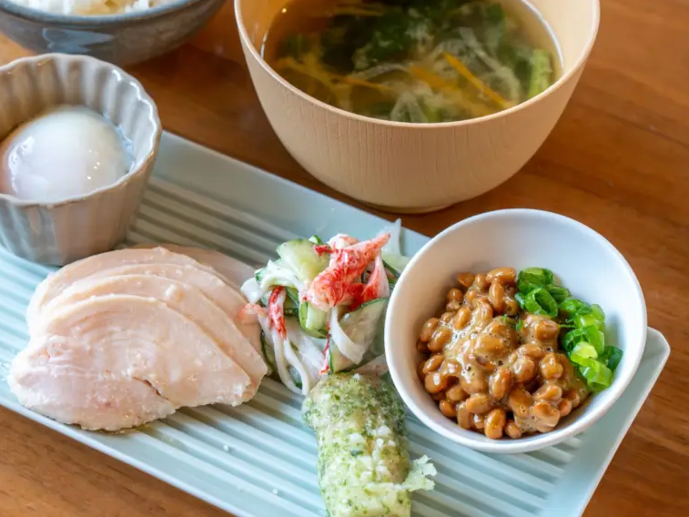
**Tell me how far into the scene the small white bowl at pixel (518, 251) sits, measured from the camera. A rough figure will do. Don't use digits.**
Forty-nine centimetres.

**Which one is more in the foreground, the white fluted ramekin or the green tempura piece?**
The green tempura piece.

**Guess how far the soft boiled egg is from the lens. A rough figure will do. Don't use digits.**
Fifty-two centimetres.

